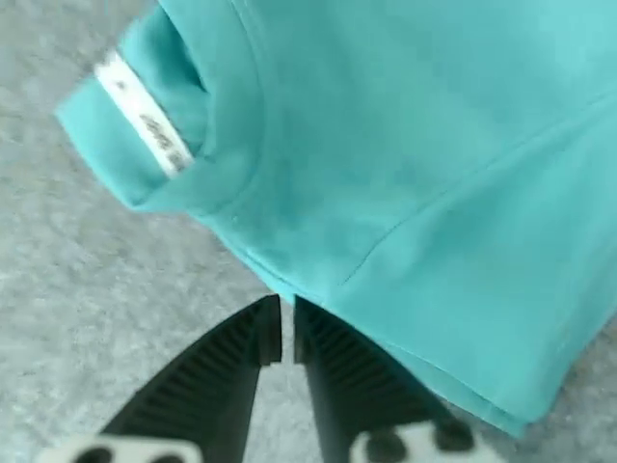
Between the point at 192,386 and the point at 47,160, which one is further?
the point at 47,160

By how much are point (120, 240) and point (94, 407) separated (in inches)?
3.49

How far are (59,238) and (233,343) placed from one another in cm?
10.6

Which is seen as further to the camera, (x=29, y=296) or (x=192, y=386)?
(x=29, y=296)

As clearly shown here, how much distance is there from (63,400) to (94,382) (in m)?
0.022

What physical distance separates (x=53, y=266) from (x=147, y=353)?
0.174 feet

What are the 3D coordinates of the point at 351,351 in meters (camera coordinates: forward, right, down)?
(0.107, 0.012, 0.030)

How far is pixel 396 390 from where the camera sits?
92 mm

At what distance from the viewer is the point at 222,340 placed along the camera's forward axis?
0.110m

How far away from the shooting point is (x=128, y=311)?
0.185 m

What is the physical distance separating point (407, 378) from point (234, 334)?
44mm

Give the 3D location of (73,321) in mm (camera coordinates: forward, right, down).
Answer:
(189, -97, 40)

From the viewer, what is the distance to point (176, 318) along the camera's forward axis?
0.610 feet

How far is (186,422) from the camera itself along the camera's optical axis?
0.276ft

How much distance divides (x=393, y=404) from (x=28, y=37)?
0.169 meters

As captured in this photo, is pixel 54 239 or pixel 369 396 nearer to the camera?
pixel 369 396

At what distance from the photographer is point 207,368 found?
0.100m

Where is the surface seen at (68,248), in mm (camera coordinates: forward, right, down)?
(176, -93, 8)

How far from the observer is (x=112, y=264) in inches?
7.01

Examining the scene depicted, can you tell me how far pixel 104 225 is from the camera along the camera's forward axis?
172 mm

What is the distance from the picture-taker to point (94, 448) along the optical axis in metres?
0.071
